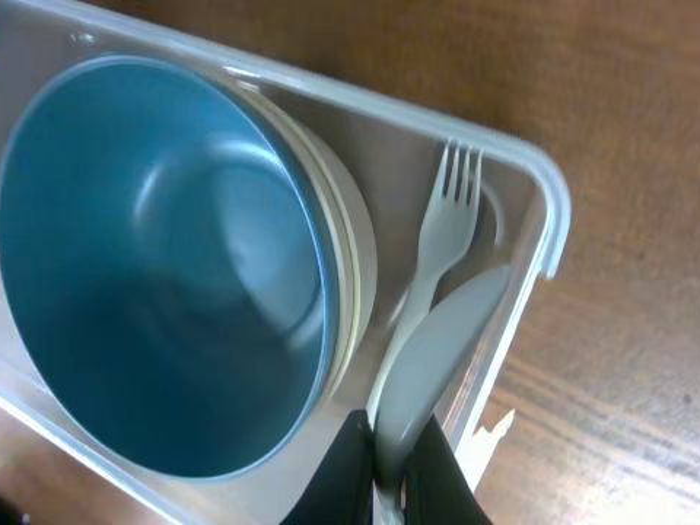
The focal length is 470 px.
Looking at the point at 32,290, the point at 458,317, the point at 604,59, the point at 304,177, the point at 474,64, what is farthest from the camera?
the point at 32,290

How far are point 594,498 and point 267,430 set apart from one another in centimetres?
16.3

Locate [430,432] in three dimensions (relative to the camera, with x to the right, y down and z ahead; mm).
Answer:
(14, 29, 80)

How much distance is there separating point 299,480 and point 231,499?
6.3 cm

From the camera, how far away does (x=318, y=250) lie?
0.516 feet

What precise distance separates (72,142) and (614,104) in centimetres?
23.6

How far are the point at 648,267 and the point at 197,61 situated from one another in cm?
25.2

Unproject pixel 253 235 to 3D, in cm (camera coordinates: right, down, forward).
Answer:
(-4.8, -1.4, 24.2)

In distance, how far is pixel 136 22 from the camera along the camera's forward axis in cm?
28.2

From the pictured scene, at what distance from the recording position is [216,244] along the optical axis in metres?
0.253

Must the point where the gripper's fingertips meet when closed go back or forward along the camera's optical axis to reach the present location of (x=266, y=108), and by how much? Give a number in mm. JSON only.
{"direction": "forward", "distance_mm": 73}

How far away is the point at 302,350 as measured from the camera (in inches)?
9.28

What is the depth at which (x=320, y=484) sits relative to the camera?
66mm

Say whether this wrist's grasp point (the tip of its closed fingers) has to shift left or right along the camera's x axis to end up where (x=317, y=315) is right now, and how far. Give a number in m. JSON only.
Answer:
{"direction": "left", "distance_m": 0.021}

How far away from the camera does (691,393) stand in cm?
19.7

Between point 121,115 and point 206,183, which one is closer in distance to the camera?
point 121,115

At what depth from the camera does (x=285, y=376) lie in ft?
0.757

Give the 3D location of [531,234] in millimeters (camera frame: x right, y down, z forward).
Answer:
(84, -13, 213)

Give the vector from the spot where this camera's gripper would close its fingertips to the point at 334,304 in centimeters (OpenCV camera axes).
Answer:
(-1.0, -2.0, 6.8)

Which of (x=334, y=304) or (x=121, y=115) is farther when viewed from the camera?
(x=121, y=115)

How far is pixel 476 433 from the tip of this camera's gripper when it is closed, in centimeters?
17.1

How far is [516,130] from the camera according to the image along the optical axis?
0.207m

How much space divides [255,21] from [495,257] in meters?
0.174

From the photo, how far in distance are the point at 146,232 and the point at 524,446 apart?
22.9 centimetres

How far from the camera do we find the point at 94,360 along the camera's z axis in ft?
0.786

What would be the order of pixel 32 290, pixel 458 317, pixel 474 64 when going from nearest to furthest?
pixel 458 317 < pixel 474 64 < pixel 32 290

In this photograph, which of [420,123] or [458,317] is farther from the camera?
[420,123]
